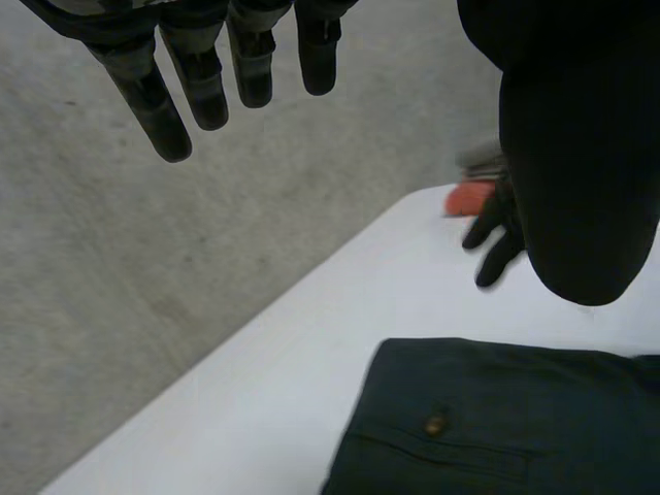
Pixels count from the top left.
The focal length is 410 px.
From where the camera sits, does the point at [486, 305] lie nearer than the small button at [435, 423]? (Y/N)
N

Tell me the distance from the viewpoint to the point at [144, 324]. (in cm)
About 61.4 cm

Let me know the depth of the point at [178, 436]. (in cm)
About 48.6 cm

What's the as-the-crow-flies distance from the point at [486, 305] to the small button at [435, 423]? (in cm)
About 17.3 cm

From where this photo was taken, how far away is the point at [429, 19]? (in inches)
About 42.2 in

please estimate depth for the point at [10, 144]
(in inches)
About 20.3 in

